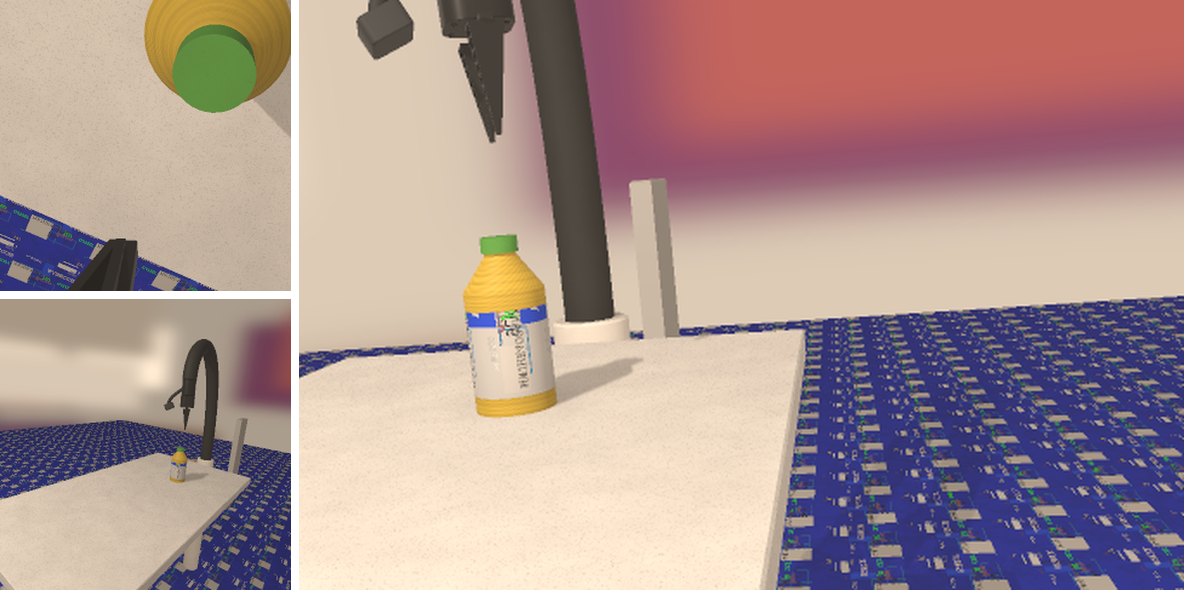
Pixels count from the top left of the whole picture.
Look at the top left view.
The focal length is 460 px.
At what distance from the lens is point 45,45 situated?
1.060ft

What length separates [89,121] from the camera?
34.8cm

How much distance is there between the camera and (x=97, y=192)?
38.0 cm

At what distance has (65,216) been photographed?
1.307 ft

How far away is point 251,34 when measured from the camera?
17.3 centimetres

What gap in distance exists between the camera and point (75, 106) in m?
0.344

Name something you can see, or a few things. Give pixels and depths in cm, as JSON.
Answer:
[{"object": "bottle", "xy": [218, 17], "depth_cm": 17.1}]

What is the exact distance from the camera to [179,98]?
32.6cm
